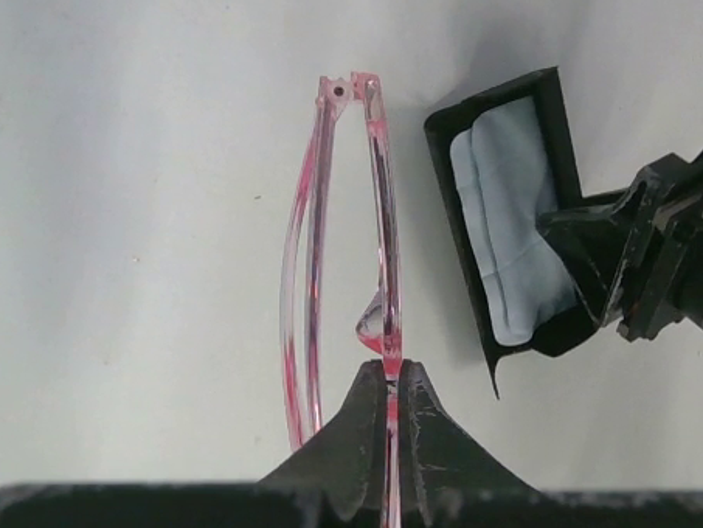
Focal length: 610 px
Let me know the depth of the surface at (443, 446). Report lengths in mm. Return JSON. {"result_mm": 89}
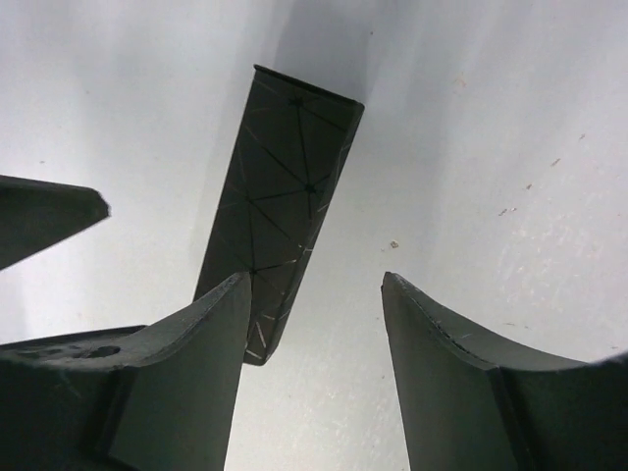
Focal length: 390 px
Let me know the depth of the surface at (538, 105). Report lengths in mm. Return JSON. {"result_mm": 168}
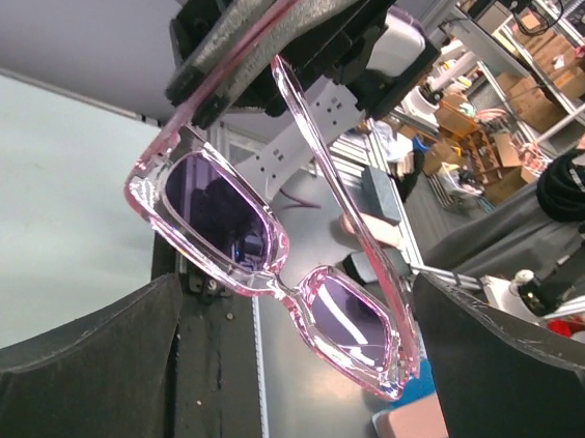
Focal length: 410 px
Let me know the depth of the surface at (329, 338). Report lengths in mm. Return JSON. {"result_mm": 163}
